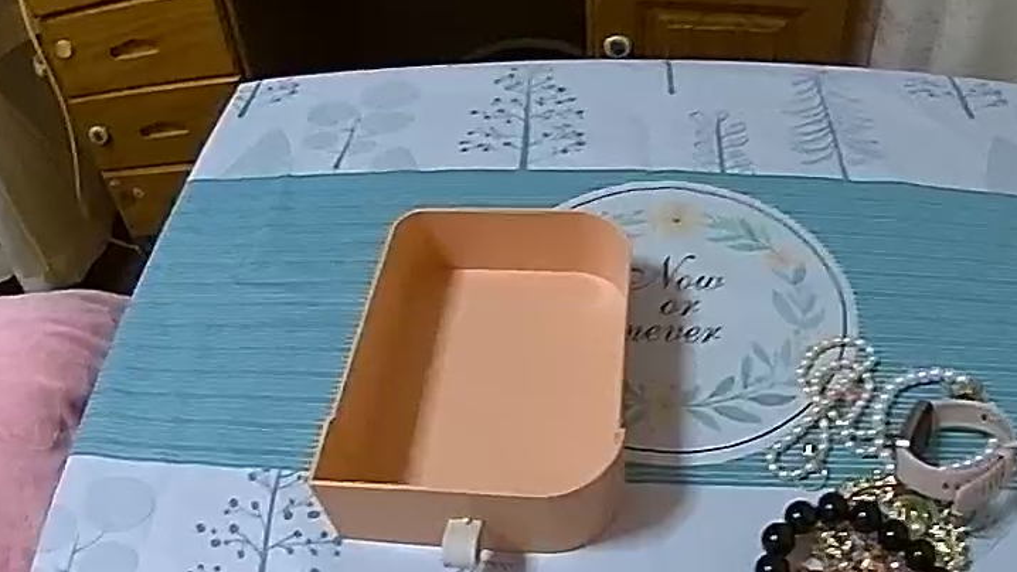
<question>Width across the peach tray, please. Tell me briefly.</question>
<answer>Roughly 137 mm.</answer>
